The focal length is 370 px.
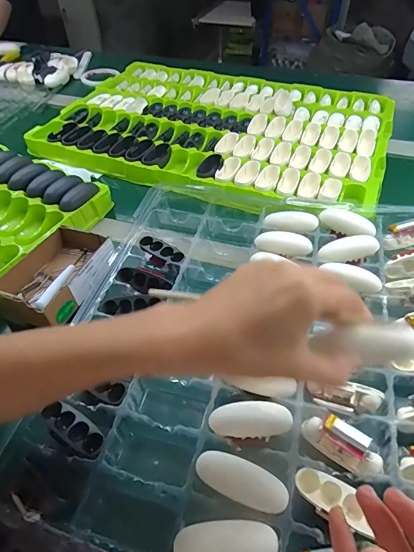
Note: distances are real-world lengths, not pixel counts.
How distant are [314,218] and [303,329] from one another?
27.6 cm

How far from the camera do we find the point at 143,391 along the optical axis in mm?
339

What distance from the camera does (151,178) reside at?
1.893 feet

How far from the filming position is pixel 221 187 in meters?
0.526

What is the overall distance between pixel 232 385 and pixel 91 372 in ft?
0.468

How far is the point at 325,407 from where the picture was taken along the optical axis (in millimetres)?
308

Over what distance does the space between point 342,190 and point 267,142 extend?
0.161 meters

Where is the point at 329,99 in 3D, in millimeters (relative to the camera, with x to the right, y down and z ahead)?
(250, -359, 746)

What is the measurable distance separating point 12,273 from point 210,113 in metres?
0.483

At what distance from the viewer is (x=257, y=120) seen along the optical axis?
0.673 meters

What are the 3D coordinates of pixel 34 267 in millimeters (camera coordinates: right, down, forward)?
(-203, -10, 433)

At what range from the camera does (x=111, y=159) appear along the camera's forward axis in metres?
0.596

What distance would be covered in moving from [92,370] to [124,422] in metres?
0.121

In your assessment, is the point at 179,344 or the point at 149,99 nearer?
the point at 179,344

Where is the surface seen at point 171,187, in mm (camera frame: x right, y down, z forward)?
(-50, -126, 519)

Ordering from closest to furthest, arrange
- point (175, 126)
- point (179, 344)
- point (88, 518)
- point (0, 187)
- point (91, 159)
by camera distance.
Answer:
point (179, 344), point (88, 518), point (0, 187), point (91, 159), point (175, 126)

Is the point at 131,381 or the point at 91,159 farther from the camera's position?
the point at 91,159

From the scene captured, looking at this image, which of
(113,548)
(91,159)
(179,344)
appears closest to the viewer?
(179,344)

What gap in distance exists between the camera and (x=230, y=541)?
245 mm

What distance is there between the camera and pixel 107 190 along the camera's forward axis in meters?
0.531

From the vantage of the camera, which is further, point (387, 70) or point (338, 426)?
point (387, 70)

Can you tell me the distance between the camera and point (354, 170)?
0.586m

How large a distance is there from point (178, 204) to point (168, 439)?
32.8 centimetres
